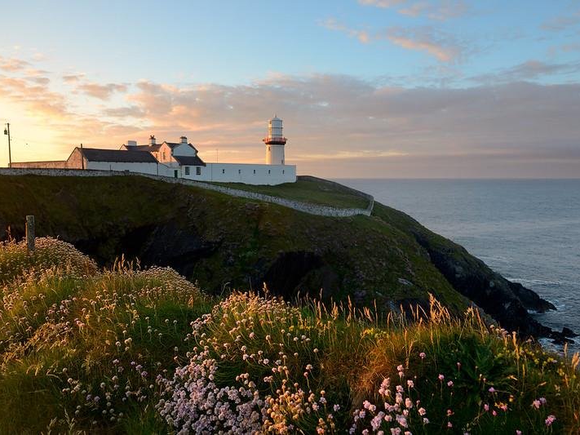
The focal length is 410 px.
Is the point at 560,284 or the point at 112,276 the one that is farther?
the point at 560,284

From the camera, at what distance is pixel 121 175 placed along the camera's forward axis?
181 feet

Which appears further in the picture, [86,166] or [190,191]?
[86,166]

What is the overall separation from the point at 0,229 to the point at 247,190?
3210 centimetres

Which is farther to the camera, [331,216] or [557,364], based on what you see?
[331,216]

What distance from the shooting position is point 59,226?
42.8 metres

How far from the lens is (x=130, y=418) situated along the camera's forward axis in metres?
5.82

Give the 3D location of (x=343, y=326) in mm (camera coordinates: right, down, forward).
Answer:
(911, 1839, 6947)

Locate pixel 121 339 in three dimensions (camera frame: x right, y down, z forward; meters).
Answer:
(-2.98, 2.15, 7.20)

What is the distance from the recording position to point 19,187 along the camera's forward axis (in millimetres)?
44740

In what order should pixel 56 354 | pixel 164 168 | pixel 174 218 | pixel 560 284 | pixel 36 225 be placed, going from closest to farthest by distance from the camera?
1. pixel 56 354
2. pixel 36 225
3. pixel 174 218
4. pixel 560 284
5. pixel 164 168

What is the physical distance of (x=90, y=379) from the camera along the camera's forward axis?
6448mm

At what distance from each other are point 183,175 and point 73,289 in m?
68.1

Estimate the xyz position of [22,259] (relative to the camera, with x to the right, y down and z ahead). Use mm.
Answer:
(-8304, 1317, 12579)

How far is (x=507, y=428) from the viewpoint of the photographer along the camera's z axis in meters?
4.61

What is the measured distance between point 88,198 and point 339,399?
4979cm

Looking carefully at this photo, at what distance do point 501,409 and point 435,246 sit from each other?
203 ft

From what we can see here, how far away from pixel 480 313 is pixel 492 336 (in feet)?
133

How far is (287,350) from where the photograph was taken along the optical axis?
6148 mm

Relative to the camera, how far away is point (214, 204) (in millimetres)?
49562

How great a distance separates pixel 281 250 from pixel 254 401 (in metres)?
37.1

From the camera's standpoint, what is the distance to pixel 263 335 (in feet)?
21.4

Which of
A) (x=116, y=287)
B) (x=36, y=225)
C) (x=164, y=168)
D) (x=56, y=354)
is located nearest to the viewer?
(x=56, y=354)
